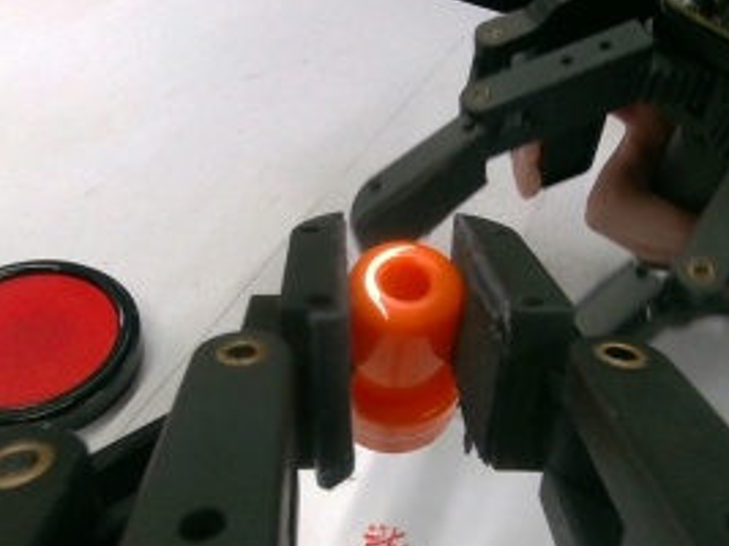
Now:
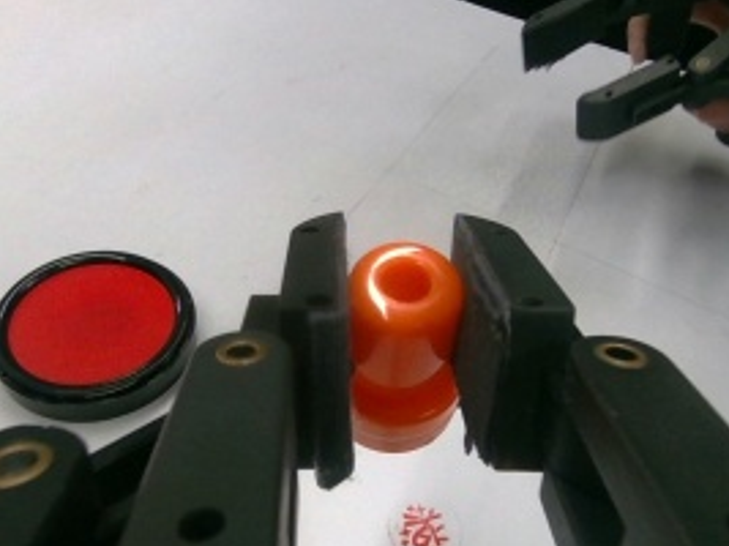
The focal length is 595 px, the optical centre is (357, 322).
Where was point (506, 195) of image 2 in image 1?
hidden
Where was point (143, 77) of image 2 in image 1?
[92, 77]
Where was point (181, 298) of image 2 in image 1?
[125, 310]
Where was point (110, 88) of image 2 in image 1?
[57, 89]
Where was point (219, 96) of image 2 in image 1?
[173, 95]
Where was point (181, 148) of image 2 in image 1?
[131, 149]
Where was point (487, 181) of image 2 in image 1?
hidden
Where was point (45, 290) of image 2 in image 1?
out of view
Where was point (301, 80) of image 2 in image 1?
[260, 76]
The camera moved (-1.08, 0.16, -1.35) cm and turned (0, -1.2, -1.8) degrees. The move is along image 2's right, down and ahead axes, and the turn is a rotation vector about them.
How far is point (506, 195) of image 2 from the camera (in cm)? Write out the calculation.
Same point in image 1: hidden, so can't triangulate
Depth by eye ~ 30.8 cm
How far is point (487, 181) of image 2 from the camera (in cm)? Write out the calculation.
Same point in image 1: hidden, so can't triangulate
Depth by eye ~ 31.2 cm
